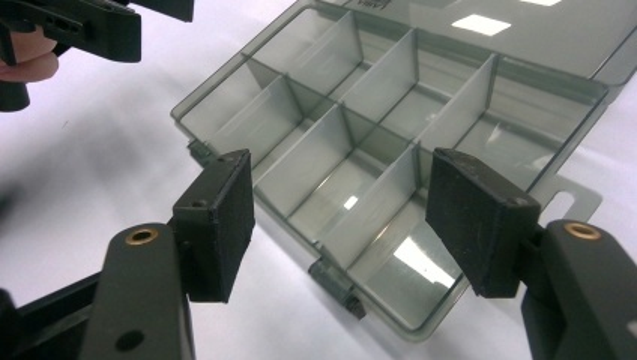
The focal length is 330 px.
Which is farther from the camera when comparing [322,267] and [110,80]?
[110,80]

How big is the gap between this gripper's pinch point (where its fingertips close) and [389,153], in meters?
0.071

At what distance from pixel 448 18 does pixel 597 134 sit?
0.424ft

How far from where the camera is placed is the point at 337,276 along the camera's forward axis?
0.425ft

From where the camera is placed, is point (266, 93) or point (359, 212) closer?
point (359, 212)

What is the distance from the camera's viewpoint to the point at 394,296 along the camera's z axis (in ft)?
0.508

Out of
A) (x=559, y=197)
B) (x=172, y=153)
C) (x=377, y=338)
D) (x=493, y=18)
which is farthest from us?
(x=172, y=153)

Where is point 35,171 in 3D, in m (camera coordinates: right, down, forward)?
(-0.265, -0.007, 0.303)

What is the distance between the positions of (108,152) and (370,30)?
0.240 m

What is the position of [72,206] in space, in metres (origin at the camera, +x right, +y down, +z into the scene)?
(-0.198, 0.021, 0.261)

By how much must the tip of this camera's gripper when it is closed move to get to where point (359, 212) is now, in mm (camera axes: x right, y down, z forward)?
(9, 8, 29)

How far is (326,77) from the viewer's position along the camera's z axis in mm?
225

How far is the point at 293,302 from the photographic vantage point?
0.168m

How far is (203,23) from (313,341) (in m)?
0.335

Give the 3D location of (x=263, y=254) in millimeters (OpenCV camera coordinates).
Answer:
(-31, 43, 187)

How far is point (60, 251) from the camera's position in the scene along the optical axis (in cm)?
23.9

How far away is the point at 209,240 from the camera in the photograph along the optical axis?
0.207 ft

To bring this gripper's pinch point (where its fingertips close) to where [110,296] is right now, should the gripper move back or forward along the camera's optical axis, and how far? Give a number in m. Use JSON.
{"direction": "back", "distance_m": 0.062}

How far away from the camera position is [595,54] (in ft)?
0.612

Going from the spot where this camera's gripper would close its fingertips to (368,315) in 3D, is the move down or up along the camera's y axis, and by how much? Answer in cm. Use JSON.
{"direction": "down", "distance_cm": 5.8}

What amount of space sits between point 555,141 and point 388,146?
0.087 meters

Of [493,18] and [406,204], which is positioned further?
[493,18]

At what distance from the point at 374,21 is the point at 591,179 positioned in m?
0.146

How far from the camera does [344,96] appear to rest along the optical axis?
0.173 m

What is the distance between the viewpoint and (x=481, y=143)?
180mm

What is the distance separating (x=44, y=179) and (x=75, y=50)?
0.715 ft

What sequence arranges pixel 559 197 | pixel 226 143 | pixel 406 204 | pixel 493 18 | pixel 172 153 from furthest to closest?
pixel 172 153
pixel 493 18
pixel 226 143
pixel 406 204
pixel 559 197
